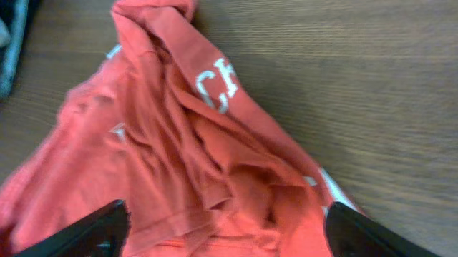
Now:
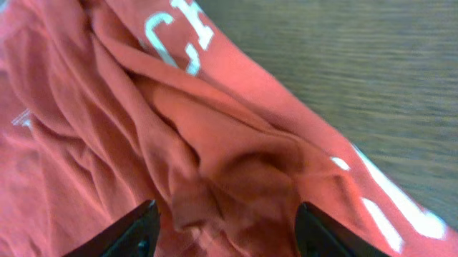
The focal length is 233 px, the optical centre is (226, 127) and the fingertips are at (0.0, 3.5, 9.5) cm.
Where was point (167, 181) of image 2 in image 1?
[199, 180]
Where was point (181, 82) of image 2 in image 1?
[214, 117]
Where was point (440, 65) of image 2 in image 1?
[401, 118]
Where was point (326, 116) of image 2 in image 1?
[312, 147]
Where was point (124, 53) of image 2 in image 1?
[182, 95]
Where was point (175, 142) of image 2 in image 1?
[207, 155]
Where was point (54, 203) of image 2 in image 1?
[129, 185]
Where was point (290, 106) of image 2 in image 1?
[280, 139]
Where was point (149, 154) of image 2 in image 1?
[190, 160]
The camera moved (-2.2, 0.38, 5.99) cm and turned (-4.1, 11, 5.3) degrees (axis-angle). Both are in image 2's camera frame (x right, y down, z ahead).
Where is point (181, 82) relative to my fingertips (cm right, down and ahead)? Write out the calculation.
Same point in image 1: (214, 117)
Lens distortion: small
Corrected for the turn = (214, 117) rotated by (4.1, -11, -5.3) degrees = (166, 103)
Parallax in y = 103 - 82 = 21 px
Pixels from centre = 103 - 127 = -24 px
Depth = (focal length * move down - pixels from centre * move ahead) / parallax = (233 * 0.38 - (-24) * 5.99) / 21 = (88.54 - (-143.76)) / 21 = 232.3 / 21 = 11.1 cm
Right of the camera = (x - centre x) * depth / focal length = (181 - 226) * 11.1 / 233 = -2.1 cm
Down from the camera = (y - centre y) * depth / focal length = (82 - 127) * 11.1 / 233 = -2.1 cm
Offset = (right, down, depth) - fingertips = (-2.1, -2.1, 11.1) - (0.0, 3.5, 9.5) = (-2.1, -5.6, 1.6) cm
Between the fingers? no
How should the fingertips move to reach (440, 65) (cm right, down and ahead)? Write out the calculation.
Same point in image 1: (401, 118)
Lens distortion: small
Corrected for the turn = (401, 118) rotated by (4.1, -11, -5.3) degrees = (338, 91)
Parallax in x = 338 - 440 = -102 px
Pixels from centre = 338 - 226 = 112 px
Depth = (focal length * move right - pixels from centre * move ahead) / parallax = (233 * (-2.2) - 112 * 5.99) / (-102) = (-512.6 - 670.88) / (-102) = -1183.48 / (-102) = 11.6 cm
Right of the camera: about 10.8 cm
Down from the camera: about -3.2 cm
Offset = (right, down, depth) - fingertips = (10.8, -3.2, 11.6) - (0.0, 3.5, 9.5) = (10.8, -6.7, 2.1) cm
Between the fingers? no
